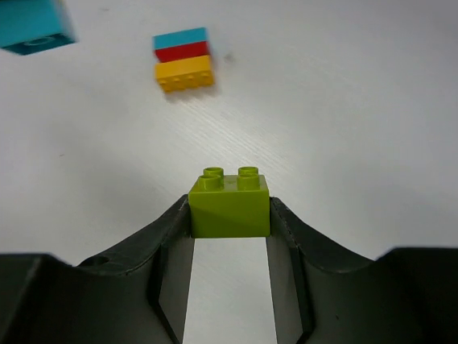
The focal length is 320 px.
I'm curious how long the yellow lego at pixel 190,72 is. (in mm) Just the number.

61

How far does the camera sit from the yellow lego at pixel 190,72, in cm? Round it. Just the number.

35

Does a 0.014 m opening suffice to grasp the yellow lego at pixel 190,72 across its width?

nope

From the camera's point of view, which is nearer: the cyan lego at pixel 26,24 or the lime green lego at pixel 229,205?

lime green lego

